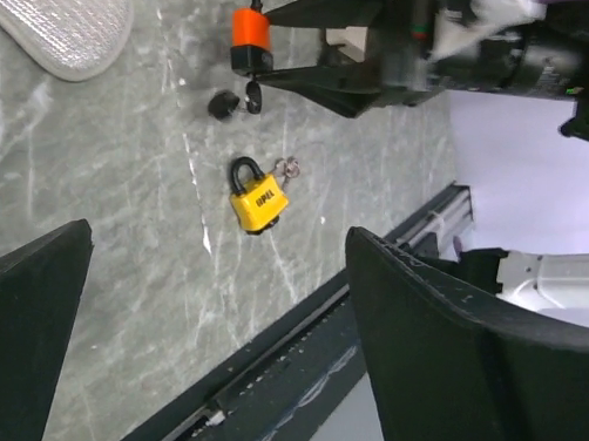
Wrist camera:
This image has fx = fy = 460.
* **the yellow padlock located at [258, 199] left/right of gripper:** Right.
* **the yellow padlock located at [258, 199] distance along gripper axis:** 17.1 centimeters.
